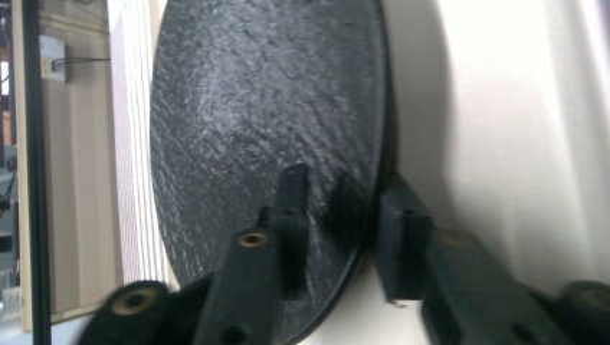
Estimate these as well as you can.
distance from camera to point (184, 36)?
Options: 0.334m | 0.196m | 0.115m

0.196m

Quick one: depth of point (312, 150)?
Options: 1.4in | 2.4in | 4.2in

4.2in

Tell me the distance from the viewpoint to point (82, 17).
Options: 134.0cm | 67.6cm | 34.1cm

134.0cm

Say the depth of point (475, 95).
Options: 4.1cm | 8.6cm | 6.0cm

8.6cm

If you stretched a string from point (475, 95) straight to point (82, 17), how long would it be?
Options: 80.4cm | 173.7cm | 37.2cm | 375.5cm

173.7cm

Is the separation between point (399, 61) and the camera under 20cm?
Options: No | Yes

Yes

